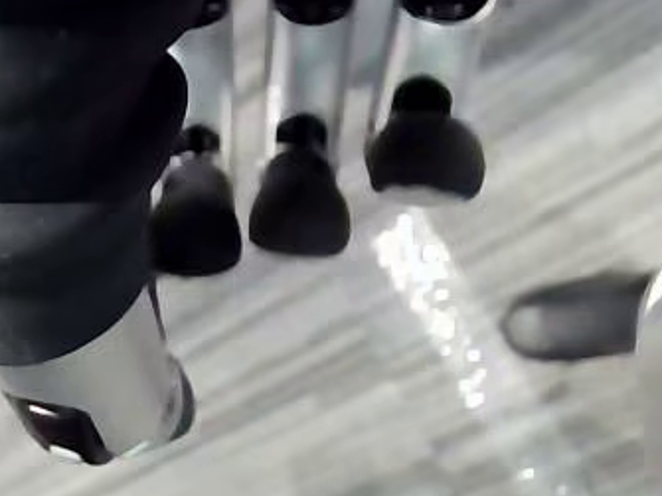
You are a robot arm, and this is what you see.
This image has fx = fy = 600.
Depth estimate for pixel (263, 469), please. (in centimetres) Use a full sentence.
Pixel (263, 469) sits 67.7cm from the camera.
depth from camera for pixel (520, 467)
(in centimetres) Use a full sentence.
The distance from the camera to pixel (520, 467) is 60.2cm.
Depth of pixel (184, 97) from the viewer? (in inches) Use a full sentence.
The camera is separated from pixel (184, 97) by 2.9in.
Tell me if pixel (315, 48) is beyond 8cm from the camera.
yep
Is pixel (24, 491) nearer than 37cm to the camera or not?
nope
